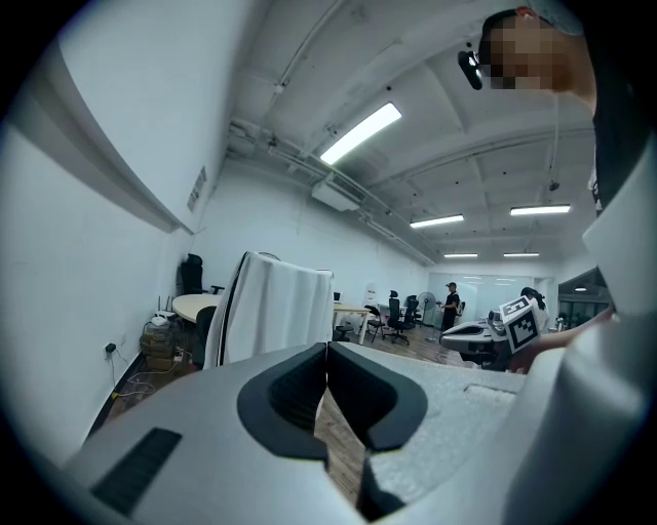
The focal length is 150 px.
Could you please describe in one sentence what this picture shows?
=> A wide-angle view from a gripper shows a white-walled office with desks, office chairs, a white cloth draped over something in front, and a person wearing a headset at the upper right.
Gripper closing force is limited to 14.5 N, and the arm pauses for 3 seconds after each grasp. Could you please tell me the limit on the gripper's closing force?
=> 14.5 N
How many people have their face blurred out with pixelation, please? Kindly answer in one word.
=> One
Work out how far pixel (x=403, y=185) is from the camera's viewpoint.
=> 11.0 ft
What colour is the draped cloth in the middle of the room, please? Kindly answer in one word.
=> White
